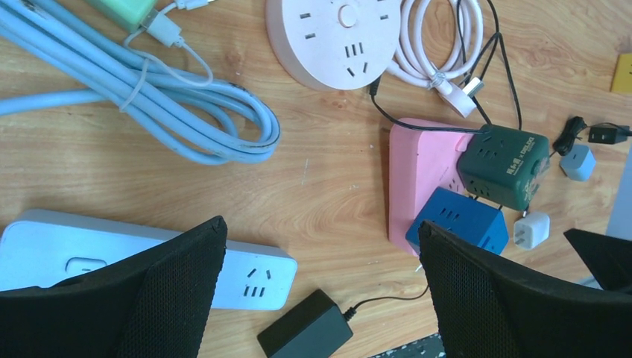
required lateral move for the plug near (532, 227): right
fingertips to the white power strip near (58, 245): 0.142 metres
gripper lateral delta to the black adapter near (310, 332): left 0.009 metres
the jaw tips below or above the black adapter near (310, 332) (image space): above
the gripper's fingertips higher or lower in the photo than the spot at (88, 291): higher
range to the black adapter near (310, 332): 0.270 metres
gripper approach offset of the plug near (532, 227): 0.157 metres
